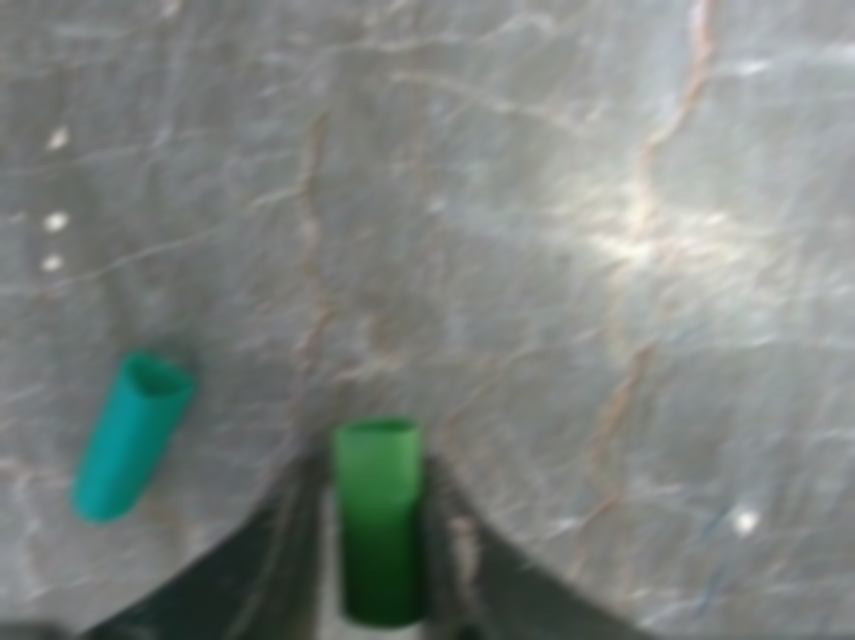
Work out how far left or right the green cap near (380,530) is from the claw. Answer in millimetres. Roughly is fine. Should be 2 millimetres to the right.
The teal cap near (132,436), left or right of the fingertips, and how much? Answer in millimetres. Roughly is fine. 40 millimetres to the left to line up with the teal cap near (132,436).
